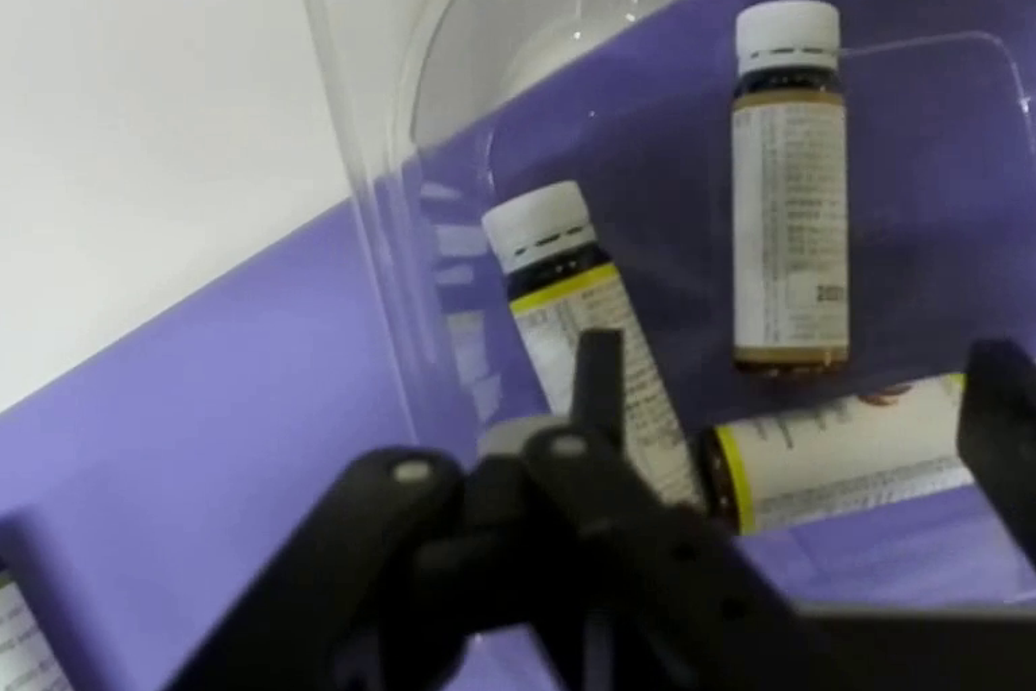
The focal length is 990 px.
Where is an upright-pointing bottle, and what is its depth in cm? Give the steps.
Location: (791, 224)
Opposite edges: (787, 0), (791, 371)
Size in pixels = sqrt((791 - 787)^2 + (371 - 0)^2) = 371 px
True size ≈ 7.9 cm
Distance = focal length * true size / size in pixels = 990 * 7.9 / 371 = 21.1 cm
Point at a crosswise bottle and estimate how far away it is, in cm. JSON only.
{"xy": [851, 451], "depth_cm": 20.3}
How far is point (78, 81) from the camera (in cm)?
21.6
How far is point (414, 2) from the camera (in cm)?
22.2
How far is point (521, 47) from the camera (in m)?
0.223
